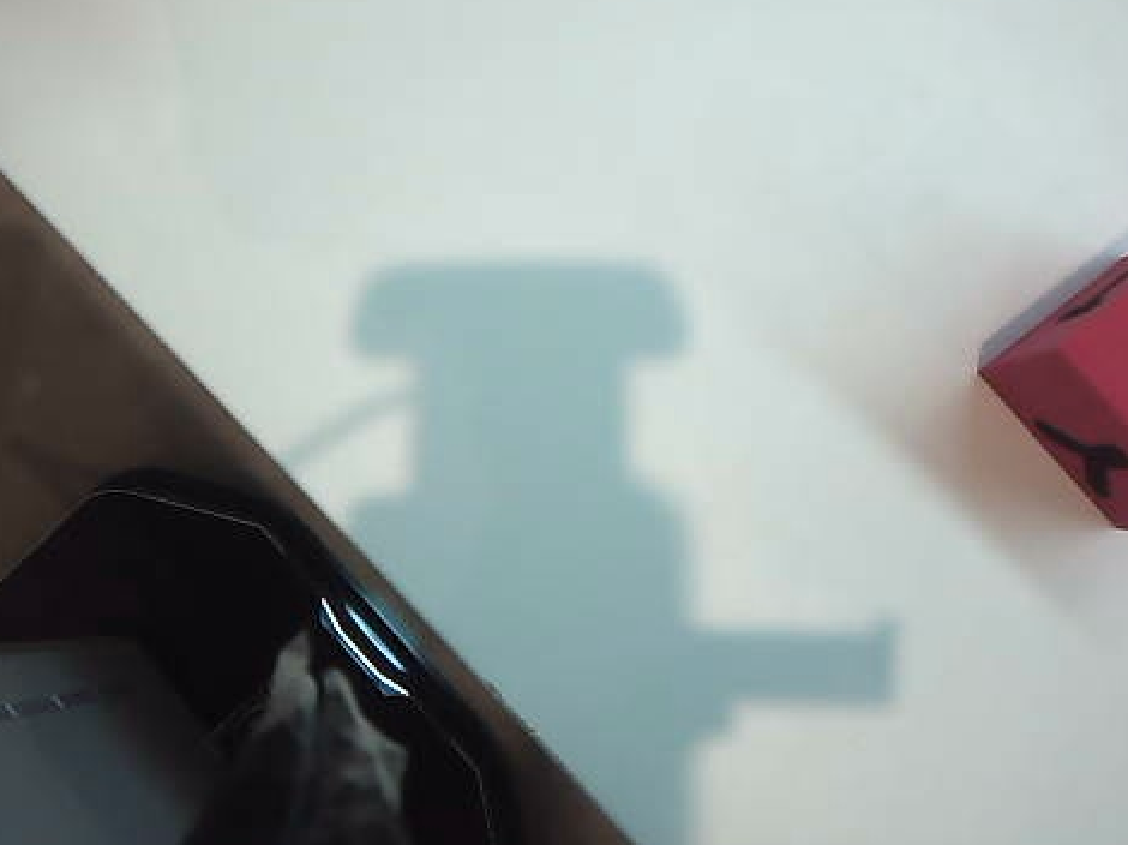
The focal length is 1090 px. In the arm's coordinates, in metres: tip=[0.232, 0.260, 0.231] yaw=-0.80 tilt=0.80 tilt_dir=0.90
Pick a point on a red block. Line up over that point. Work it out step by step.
Red block: pixel (1086, 380)
Spot straight below the gripper: (488, 605)
Gap right in the image ≈ 0.133 m
Gap up in the image ≈ 0.054 m
Image right, in the arm's axes = (cos(yaw), sin(yaw)) = (cos(-0.80), sin(-0.80)) = (0.697, -0.717)
Image up, in the arm's axes = (-sin(yaw), cos(yaw)) = (0.717, 0.697)
Move = gap right × image right + gap up × image up = 0.133 × (0.697, -0.717) + 0.054 × (0.717, 0.697) = (0.131, -0.058) m
New position = tip + move = (0.232, 0.260) + (0.131, -0.058) = (0.363, 0.202) m
Length of the move = √(0.131² + (-0.058)²) = 0.143 m
Lined up already (within 0.02 m)? 0.143 ≥ 0.02, so no
